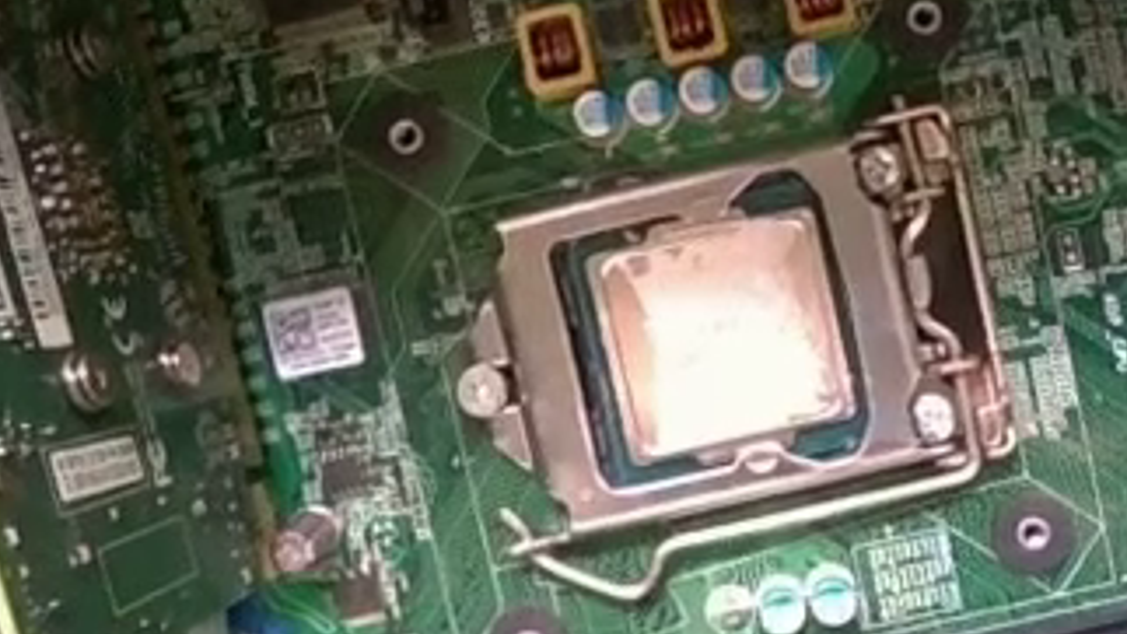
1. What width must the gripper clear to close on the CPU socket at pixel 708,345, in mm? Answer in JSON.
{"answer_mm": 51}
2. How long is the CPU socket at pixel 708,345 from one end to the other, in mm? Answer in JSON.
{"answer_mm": 73}
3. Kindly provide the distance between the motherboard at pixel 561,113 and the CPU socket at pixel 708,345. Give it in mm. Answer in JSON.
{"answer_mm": 39}
